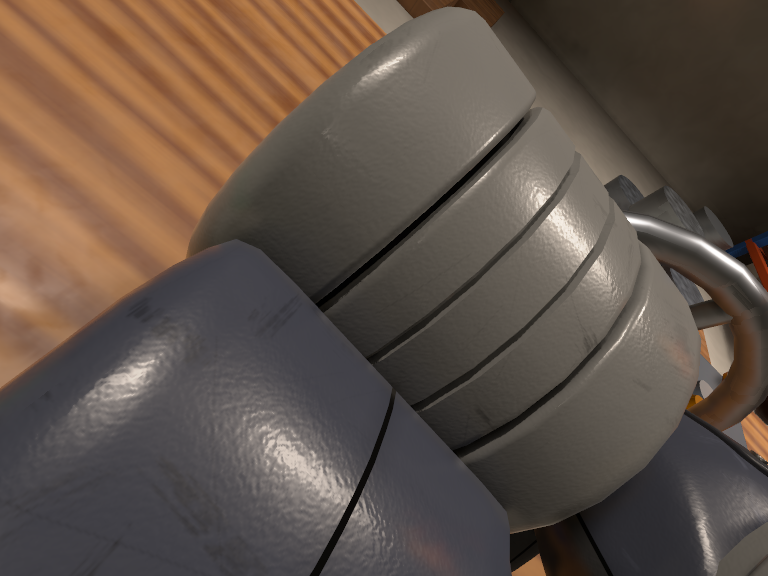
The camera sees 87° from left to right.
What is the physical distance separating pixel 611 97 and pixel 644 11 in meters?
0.966

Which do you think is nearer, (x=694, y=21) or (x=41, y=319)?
(x=41, y=319)

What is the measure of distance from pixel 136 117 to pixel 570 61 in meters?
6.327

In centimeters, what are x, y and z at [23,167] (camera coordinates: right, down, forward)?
(-27.9, -9.3, 31.5)

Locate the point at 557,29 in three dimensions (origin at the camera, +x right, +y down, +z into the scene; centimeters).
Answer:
(222.0, -330.7, 520.2)

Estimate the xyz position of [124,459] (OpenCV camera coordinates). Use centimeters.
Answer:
(-1.8, 1.2, 2.9)

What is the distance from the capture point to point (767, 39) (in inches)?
179.54

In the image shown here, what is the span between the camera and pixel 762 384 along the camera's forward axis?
286 mm

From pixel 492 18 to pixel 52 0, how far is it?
4.483 meters

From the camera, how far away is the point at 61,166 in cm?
33.2

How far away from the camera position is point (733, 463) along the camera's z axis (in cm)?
6.6

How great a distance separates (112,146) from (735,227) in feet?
25.378

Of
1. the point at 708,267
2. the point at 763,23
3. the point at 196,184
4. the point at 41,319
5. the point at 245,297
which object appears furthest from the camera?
the point at 763,23

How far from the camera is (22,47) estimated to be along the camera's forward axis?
357 millimetres

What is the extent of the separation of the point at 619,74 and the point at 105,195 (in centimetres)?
649.5

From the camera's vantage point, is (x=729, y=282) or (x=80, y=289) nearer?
(x=729, y=282)

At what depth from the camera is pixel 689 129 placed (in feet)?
17.582

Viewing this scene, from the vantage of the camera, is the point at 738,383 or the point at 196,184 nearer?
the point at 738,383

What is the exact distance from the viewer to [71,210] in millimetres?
321

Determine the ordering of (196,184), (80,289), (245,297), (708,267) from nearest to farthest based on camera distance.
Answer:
(245,297)
(708,267)
(80,289)
(196,184)

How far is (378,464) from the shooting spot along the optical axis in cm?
4.1

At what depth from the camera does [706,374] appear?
0.590 metres

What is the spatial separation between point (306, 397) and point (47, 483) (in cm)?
1.9
